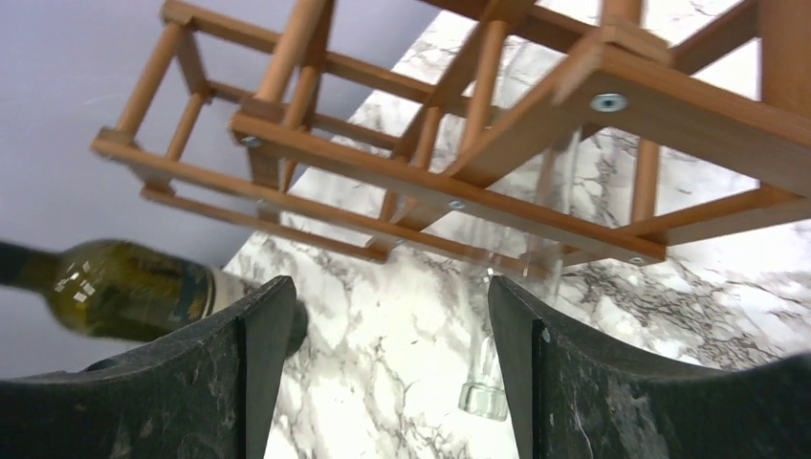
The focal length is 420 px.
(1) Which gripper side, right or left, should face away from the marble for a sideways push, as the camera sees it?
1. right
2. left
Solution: 2.
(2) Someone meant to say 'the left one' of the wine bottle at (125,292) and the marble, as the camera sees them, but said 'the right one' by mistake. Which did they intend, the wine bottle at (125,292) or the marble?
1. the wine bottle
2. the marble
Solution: 1.
